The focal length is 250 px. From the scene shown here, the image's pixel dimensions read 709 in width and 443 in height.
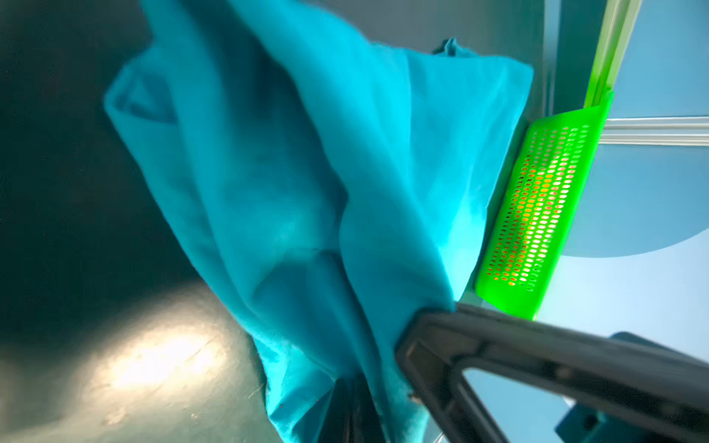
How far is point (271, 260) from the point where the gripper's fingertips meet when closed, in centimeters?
5.0

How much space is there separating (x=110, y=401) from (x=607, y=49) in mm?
555

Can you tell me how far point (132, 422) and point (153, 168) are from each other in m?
0.086

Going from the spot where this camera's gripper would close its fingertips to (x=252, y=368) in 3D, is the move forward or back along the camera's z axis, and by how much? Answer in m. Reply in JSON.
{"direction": "forward", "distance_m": 0.030}

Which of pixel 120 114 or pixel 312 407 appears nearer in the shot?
pixel 120 114

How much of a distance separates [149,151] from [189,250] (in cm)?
3.2

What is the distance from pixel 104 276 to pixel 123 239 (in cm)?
1.1

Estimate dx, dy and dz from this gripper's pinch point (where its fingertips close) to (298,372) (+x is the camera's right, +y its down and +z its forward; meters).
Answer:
(-0.026, 0.018, 0.034)

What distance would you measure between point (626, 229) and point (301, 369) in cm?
67.4

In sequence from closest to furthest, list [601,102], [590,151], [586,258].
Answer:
1. [590,151]
2. [601,102]
3. [586,258]

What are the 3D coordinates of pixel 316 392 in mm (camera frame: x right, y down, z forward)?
(-19, 83, 135)

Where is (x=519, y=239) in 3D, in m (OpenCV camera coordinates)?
(0.264, 0.015, 0.388)

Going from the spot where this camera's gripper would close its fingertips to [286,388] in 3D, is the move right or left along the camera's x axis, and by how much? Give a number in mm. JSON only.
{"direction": "left", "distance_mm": 33}

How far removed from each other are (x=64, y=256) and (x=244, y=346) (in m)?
0.073

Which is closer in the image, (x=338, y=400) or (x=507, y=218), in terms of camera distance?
(x=338, y=400)

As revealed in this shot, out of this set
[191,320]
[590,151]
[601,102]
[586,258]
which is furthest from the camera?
[586,258]

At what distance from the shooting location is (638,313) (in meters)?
0.458

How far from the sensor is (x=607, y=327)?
47.8 cm

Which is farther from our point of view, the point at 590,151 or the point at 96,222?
the point at 590,151

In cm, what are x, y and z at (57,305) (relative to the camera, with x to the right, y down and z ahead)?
(-8.1, 2.0, 6.8)

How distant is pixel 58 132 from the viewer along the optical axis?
61 millimetres

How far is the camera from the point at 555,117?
1.278ft

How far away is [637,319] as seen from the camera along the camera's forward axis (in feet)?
1.501

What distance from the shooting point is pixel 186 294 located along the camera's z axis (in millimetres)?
92

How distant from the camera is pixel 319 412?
0.123 metres

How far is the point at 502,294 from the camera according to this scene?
0.396 metres

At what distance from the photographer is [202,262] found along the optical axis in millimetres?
90
